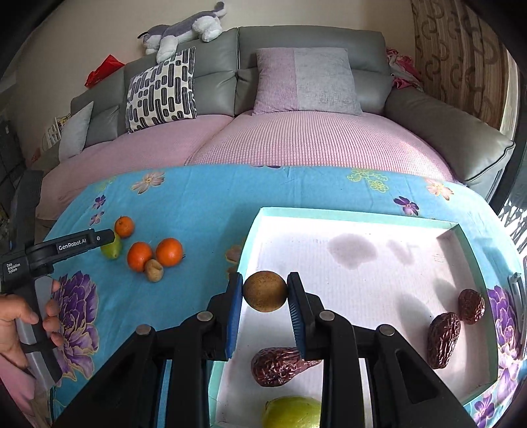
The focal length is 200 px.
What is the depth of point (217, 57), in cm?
74.3
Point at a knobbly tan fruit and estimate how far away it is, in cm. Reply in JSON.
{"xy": [154, 269], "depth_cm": 20.8}
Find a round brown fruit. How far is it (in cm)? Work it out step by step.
Position in the image: (264, 291)
Endpoints: (262, 270), (267, 312)
Apparent size = sqrt((267 - 262)^2 + (312 - 270)^2) = 42 px
Physical size: about 2.5 cm
Distance from the camera = focal length * physical size / apparent size = 200 * 2.5 / 42 = 11.9 cm
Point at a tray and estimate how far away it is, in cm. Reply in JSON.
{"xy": [356, 216], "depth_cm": 22.4}
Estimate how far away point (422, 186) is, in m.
0.299
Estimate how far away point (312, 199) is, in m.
0.291
